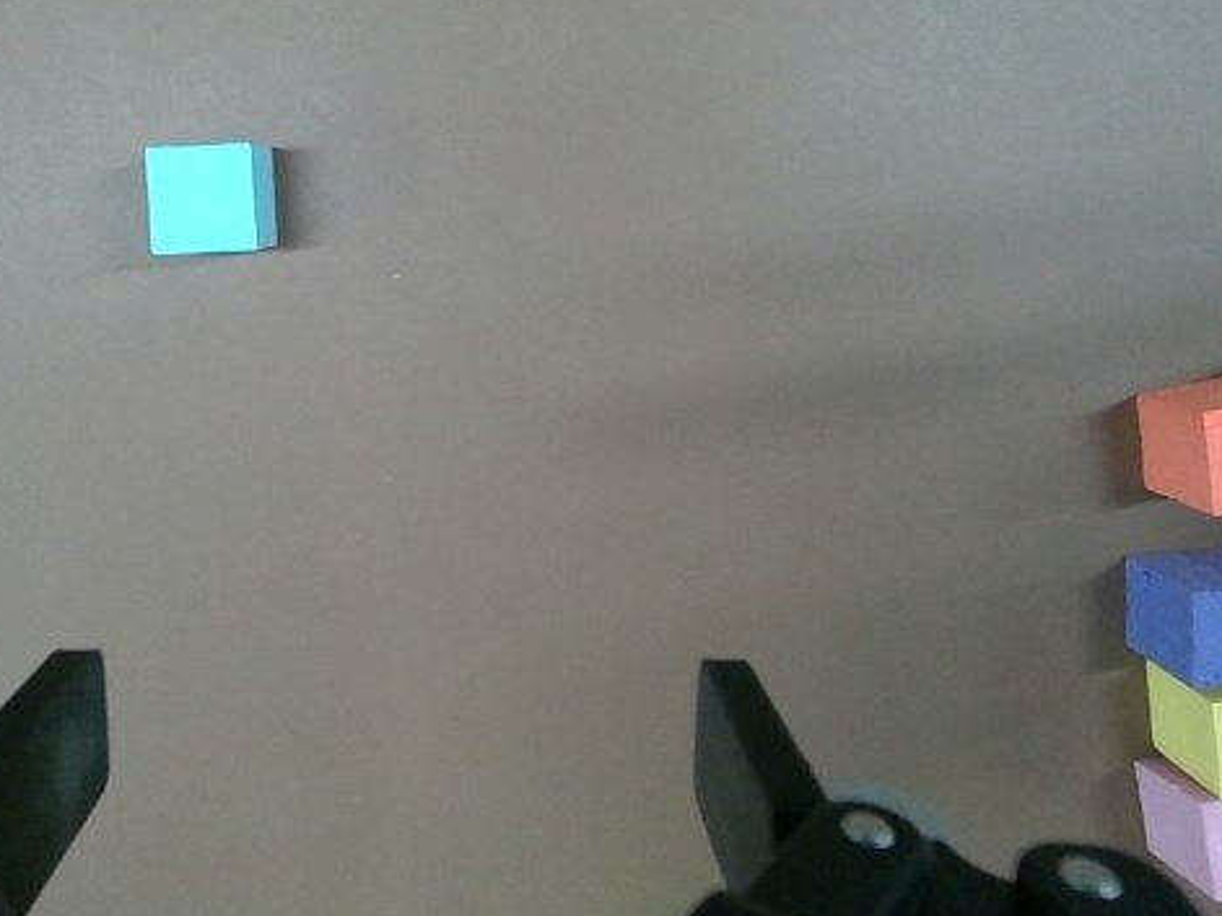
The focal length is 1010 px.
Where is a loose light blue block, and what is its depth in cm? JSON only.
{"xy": [206, 198], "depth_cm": 55.0}
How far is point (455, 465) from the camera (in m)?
0.631
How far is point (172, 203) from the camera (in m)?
0.550
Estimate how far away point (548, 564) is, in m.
0.638
